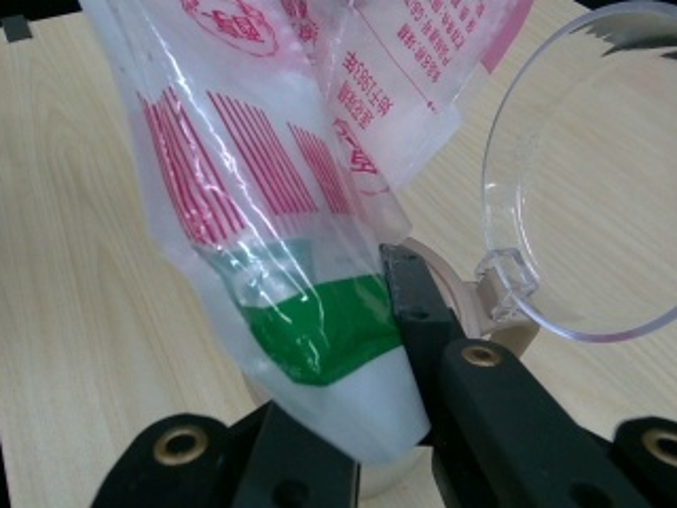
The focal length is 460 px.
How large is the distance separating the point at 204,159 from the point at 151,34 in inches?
0.77

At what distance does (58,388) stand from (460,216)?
0.819 ft

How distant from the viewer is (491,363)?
7.2cm

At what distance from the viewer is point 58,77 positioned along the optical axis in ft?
1.26

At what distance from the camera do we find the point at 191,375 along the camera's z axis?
0.761 feet

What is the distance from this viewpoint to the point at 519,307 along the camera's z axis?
142mm

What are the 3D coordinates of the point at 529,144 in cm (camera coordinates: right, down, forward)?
(6.1, -3.4, 14.5)

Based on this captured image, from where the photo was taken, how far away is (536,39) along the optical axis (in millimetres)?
451

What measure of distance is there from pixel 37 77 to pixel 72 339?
0.873ft

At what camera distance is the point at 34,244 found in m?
0.28

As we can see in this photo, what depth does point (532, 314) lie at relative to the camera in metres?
0.14

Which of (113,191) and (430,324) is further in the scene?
(113,191)

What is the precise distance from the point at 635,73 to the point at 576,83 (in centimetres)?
1.4

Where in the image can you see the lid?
(629, 170)

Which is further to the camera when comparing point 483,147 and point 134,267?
point 483,147

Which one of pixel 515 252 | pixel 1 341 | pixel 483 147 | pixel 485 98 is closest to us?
pixel 515 252

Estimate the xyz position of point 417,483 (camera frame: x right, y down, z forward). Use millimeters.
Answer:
(36, 103, 206)

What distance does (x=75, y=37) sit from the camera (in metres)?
0.42
